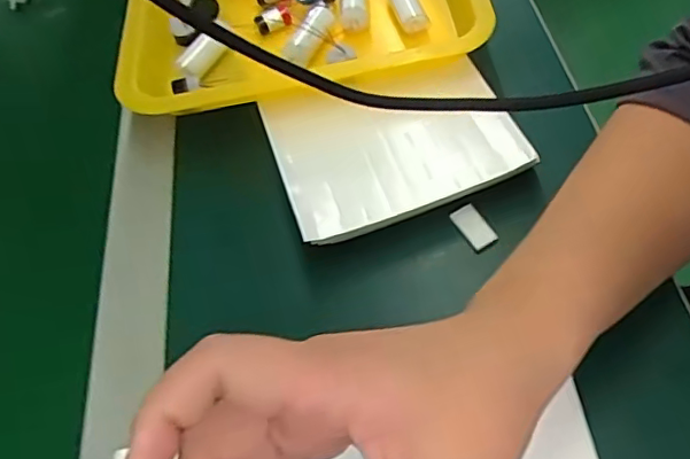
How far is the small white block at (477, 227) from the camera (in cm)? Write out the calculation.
Endpoints: (459, 208), (489, 246)
Actual size ≈ 3.1 cm
Size in pixels = √((489 - 459)² + (246 - 208)²) = 48 px
Focal length ≈ 650 px
Distance from the camera = focal length × actual size / size in pixels = 650 × 3.1 / 48 = 42.0 cm
